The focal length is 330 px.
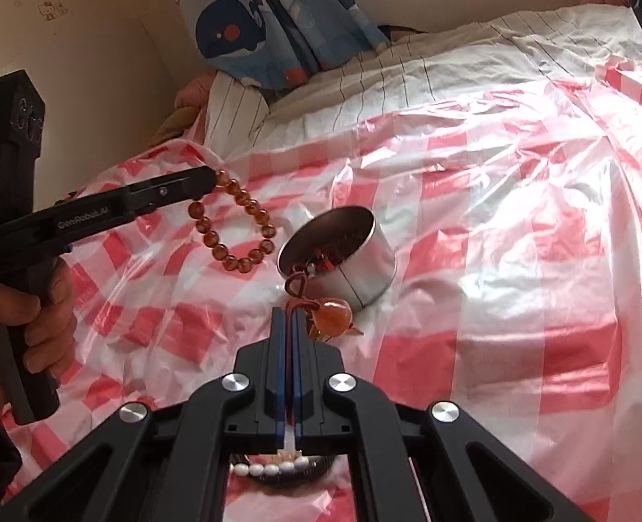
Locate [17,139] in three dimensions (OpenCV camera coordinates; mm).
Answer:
(-154, -60, 104)

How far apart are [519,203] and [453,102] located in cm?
29.1

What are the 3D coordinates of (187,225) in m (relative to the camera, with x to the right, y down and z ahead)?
(-0.248, -0.065, 0.575)

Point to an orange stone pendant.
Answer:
(332, 316)

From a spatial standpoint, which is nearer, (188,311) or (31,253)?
(31,253)

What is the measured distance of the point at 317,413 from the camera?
75mm

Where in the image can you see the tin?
[340, 254]

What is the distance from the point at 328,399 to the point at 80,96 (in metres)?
1.228

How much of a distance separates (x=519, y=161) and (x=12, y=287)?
0.422 m

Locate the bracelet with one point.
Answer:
(233, 225)

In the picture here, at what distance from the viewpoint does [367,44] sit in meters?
0.804

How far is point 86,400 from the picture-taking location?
278 millimetres

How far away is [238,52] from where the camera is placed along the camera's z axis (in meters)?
0.842

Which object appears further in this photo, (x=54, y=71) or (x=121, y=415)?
(x=54, y=71)

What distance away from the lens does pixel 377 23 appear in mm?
821

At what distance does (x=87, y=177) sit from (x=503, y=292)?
3.674 feet

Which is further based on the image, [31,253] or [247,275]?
[247,275]

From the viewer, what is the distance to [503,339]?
17.5 cm

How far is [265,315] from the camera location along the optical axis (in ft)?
0.970

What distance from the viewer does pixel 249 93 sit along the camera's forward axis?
2.692 feet
